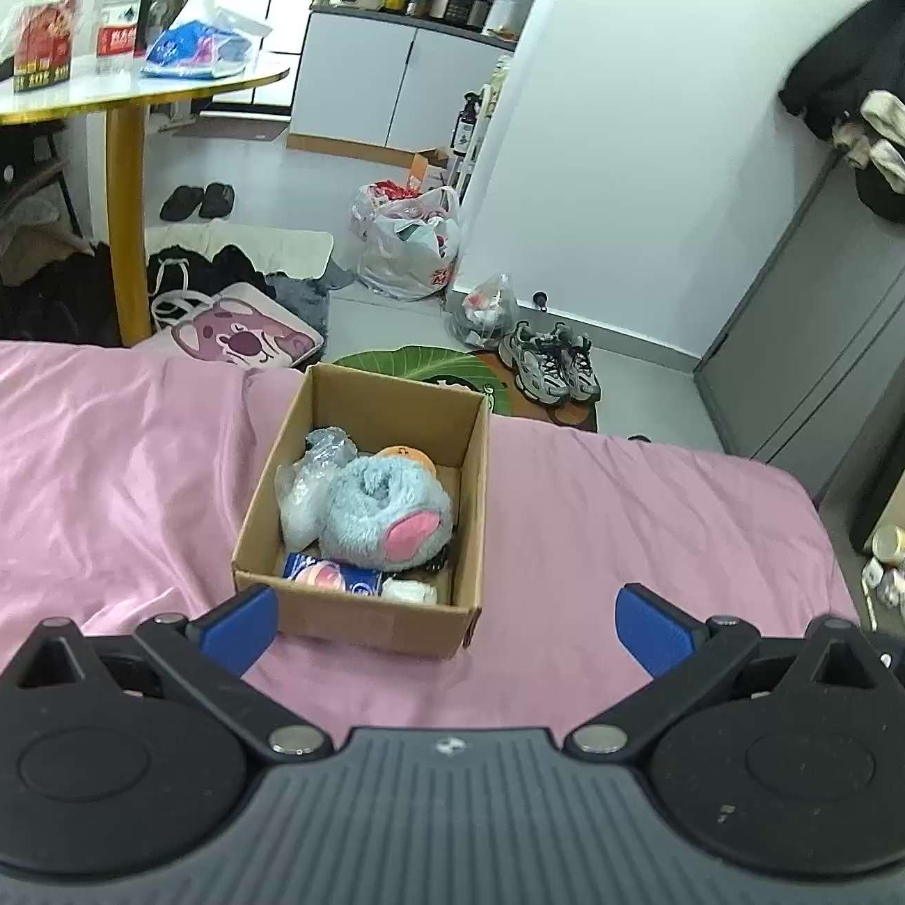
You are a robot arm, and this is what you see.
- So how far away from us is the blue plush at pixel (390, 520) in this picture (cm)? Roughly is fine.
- 34 centimetres
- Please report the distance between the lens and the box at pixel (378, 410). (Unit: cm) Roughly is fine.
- 44 centimetres
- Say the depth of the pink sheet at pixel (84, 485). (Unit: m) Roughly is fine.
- 0.38 metres
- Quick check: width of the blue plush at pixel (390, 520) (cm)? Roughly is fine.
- 9 centimetres
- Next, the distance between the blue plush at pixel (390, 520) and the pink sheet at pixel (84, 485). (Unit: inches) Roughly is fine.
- 11 inches
